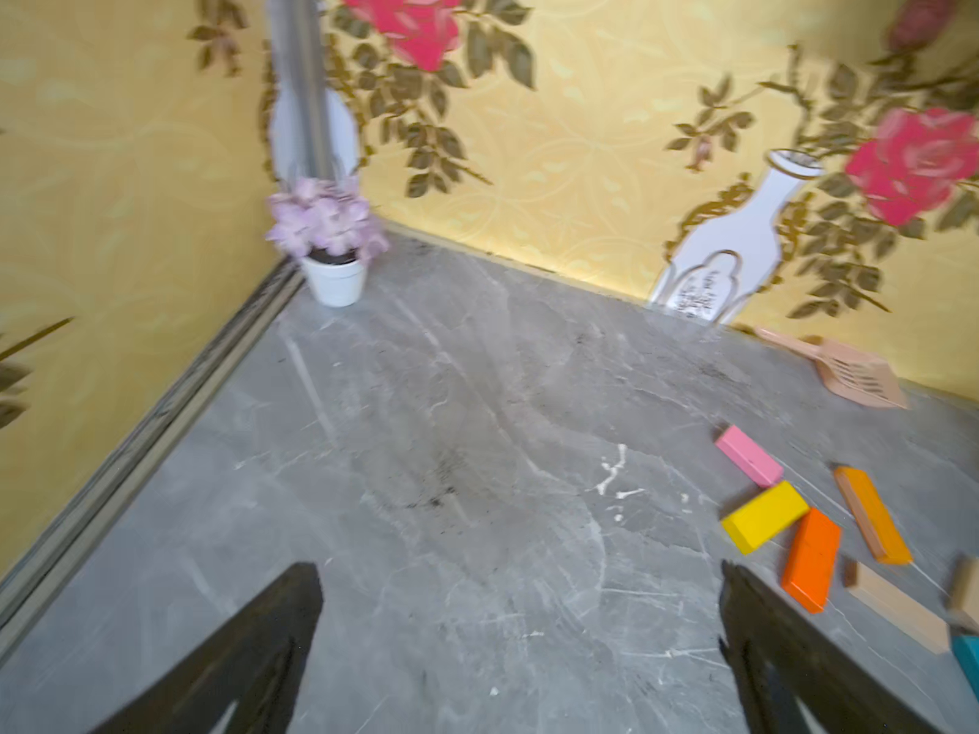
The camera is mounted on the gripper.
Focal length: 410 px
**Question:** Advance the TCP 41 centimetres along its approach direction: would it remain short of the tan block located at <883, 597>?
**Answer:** no

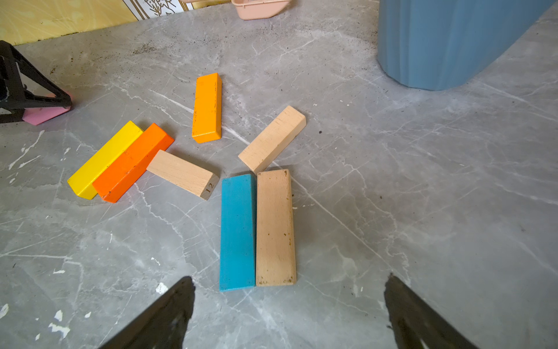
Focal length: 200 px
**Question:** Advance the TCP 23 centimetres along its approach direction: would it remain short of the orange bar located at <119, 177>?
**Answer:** no

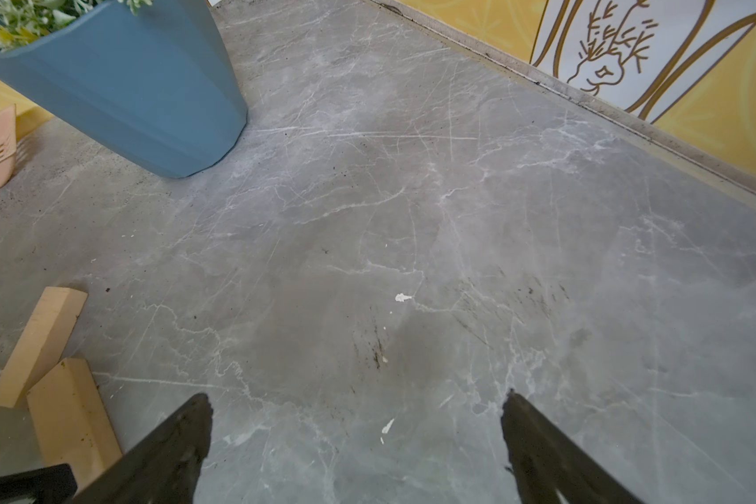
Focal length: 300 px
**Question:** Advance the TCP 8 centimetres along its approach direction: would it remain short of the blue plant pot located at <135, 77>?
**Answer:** yes

